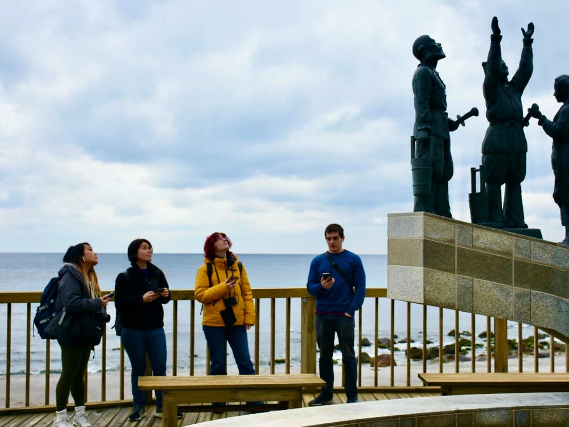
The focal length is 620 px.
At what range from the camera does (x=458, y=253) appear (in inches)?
178

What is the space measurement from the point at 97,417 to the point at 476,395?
3.22 metres

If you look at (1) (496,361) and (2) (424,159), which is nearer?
(2) (424,159)

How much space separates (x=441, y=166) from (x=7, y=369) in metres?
4.21

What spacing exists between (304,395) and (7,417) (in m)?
2.71

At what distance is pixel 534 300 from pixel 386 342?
14.0 meters

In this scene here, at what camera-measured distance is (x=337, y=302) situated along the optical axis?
542 cm

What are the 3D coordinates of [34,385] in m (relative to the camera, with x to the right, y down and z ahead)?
(-4.84, 3.33, 12.04)

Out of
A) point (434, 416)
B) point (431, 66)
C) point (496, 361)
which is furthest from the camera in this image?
point (496, 361)

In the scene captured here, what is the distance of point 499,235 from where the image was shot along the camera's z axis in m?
4.61

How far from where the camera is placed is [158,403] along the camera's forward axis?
5.41m

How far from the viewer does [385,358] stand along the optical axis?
529 inches

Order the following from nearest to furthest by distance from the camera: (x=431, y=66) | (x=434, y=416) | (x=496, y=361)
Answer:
(x=434, y=416) < (x=431, y=66) < (x=496, y=361)

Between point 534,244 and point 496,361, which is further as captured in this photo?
point 496,361

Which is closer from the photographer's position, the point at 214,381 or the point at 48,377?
the point at 214,381

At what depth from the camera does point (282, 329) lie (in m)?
24.0

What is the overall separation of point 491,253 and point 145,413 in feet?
10.7

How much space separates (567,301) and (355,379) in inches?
74.3

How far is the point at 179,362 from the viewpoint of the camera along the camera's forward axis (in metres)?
15.6

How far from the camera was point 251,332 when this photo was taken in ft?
71.1

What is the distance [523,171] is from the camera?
18.0ft

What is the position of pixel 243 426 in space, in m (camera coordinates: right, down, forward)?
(-0.26, 1.35, 3.92)

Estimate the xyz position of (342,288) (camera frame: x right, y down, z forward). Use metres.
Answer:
(0.51, 0.66, 5.44)
